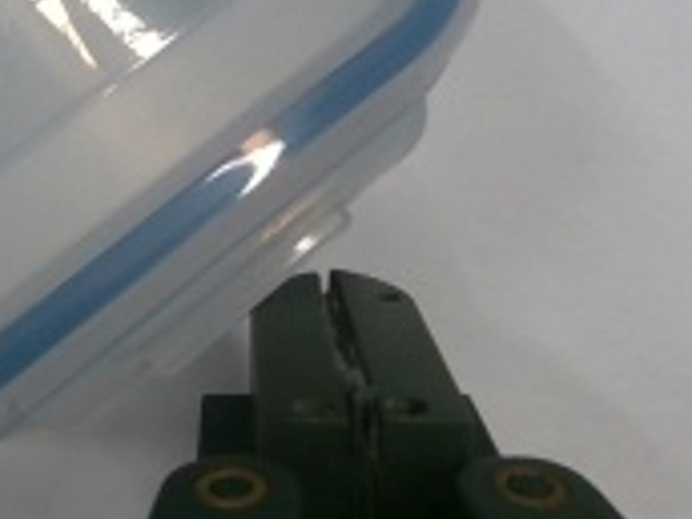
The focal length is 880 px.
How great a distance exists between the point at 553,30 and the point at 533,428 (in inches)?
2.65

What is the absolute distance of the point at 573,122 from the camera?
150 millimetres

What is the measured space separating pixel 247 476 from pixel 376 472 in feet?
0.041

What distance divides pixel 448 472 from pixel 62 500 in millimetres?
69

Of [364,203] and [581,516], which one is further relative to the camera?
[364,203]

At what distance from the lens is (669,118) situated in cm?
15.2

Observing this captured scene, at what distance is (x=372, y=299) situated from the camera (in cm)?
10.9

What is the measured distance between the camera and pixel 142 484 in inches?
4.85

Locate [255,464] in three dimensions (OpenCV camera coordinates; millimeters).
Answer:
(-8, 18, 74)

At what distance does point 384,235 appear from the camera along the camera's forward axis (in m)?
0.139

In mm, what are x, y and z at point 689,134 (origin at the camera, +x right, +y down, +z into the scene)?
(56, -20, 152)

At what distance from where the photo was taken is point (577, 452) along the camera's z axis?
0.135m

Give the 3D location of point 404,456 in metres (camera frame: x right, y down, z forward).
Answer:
(0.005, 0.018, 0.079)

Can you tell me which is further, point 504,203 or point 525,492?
point 504,203

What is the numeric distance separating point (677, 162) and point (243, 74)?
0.073 metres

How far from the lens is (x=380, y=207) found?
5.42 inches

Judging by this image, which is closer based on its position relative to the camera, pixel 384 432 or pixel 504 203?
pixel 384 432

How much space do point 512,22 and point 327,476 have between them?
10.0cm

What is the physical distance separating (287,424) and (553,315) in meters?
0.072

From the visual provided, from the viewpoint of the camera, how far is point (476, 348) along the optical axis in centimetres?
13.7

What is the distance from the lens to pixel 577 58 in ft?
0.502
